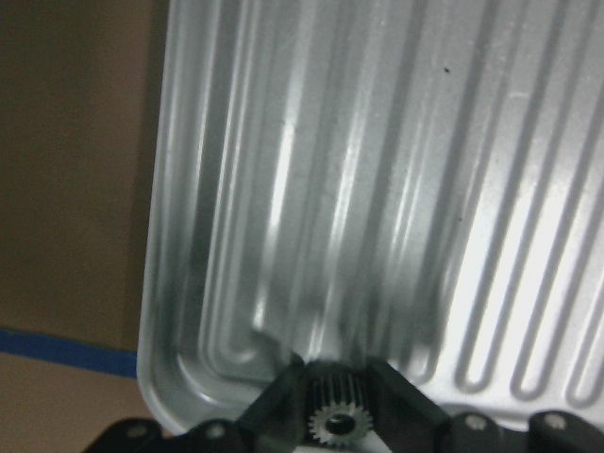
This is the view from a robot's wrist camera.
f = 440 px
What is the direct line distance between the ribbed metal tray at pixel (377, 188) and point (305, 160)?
Approx. 24 millimeters.

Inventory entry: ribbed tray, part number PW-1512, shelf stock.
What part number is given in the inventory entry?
PW-1512

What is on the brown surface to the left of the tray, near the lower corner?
A blue strip

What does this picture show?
A close view from above of a ribbed, silver-coloured tray on a brown surface, with dark gripper parts and a small toothed part at the bottom edge.

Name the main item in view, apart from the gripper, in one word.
Tray

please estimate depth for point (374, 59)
Approx. 128 millimeters.

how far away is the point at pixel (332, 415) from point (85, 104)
Approx. 119 millimeters.

